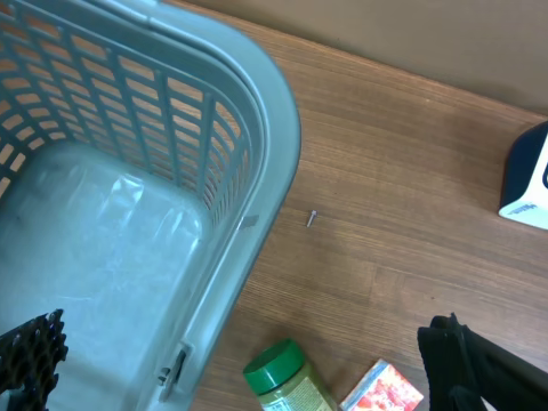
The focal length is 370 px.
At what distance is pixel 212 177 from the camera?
0.328 metres

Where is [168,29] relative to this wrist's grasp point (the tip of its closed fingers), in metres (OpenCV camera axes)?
(-0.048, -0.129, 0.100)

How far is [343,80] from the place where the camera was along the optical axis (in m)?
0.525

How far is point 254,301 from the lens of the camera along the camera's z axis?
43.8cm

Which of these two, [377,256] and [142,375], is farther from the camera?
[377,256]

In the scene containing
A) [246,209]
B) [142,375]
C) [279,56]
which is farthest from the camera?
[279,56]

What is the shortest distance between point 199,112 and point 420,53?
374mm

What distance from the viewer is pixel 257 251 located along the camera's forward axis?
0.173 metres

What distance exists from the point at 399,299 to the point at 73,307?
1.241 ft

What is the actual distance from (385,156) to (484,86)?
0.181 meters

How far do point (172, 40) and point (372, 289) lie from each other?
1.222ft

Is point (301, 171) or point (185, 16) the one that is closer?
point (185, 16)

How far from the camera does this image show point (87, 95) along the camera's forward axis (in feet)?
0.980

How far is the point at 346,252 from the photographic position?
0.469 m

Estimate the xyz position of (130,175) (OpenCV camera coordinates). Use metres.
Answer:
(-0.168, -0.035, 0.420)

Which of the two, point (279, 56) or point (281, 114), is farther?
point (279, 56)

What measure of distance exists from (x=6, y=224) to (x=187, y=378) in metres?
0.352

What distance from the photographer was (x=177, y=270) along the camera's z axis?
0.409 m

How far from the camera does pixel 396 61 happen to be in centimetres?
53.8

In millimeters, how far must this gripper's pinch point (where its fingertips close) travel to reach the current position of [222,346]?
355

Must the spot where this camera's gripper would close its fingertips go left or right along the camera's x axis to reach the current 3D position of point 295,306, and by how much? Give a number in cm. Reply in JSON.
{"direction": "right", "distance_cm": 3.4}

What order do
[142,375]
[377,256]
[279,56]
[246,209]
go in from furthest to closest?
[279,56], [377,256], [142,375], [246,209]

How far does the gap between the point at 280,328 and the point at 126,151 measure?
26.7 cm

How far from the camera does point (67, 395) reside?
36.1cm

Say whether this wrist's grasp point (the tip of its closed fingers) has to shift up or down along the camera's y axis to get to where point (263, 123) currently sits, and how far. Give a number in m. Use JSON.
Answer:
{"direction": "up", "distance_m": 0.076}

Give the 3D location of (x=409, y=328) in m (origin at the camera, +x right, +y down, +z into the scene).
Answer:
(0.162, 0.148, 0.460)

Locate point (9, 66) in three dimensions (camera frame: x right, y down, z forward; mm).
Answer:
(-225, -118, 294)
